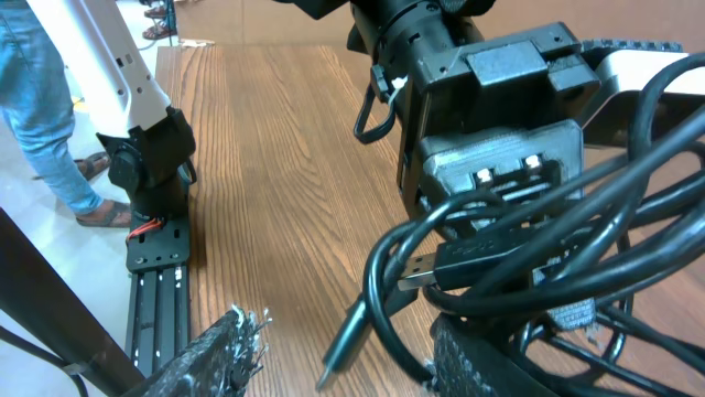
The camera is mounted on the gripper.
Q: What distance is there between the rail mount at <154, 292> and the point at <692, 268>, in cm?
A: 79.3 centimeters
Q: Would you say the rail mount at <154, 292> or the point at <411, 132> is farther from the camera?
A: the rail mount at <154, 292>
Q: What is the distance between the camera and the point at <488, 175>, in cm?
A: 14.1 centimeters
Q: Where along the depth axis is the point at <403, 82>, counting from the camera, in cm?
A: 17.4 centimeters
Q: Can you estimate how far the point at <403, 82> is from the point at <295, 312>, in cm?
A: 33.7 centimeters
Q: From the point at <682, 105>, how far is the point at <411, 132>, in cm?
A: 11.8 centimeters
Q: Is the point at <692, 268> or the point at <295, 312> the nearer one?
A: the point at <295, 312>
Q: For this image, determine the depth of the point at <682, 105>. Answer in cm.
A: 15.5 centimeters
